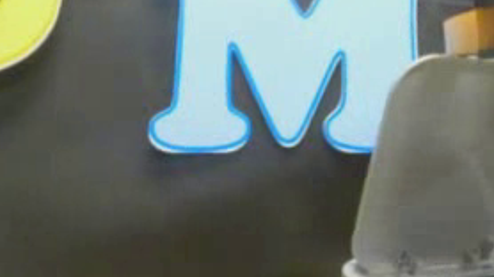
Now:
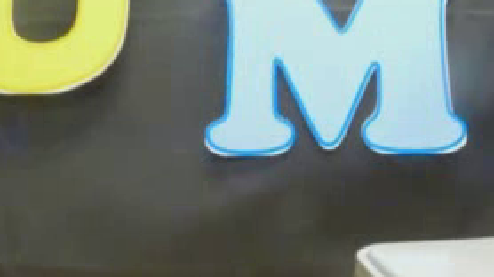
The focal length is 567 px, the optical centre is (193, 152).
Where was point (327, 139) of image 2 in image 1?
[286, 135]
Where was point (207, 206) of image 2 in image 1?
[148, 210]
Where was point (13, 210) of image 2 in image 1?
out of view
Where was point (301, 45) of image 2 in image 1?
[259, 29]
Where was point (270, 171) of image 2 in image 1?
[222, 170]
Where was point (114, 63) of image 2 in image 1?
[45, 43]
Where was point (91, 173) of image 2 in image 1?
[15, 171]
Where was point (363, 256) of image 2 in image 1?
[351, 272]
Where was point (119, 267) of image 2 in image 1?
out of view
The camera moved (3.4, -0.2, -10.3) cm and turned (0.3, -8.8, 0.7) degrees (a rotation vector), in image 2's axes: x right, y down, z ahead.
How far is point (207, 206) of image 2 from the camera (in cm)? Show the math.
In image 1: (148, 210)
Lens distortion: too large to triangulate
Estimated depth ≈ 80.8 cm
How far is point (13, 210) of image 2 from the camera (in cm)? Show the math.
In image 1: out of view, so can't triangulate
Estimated depth ≈ 81.6 cm
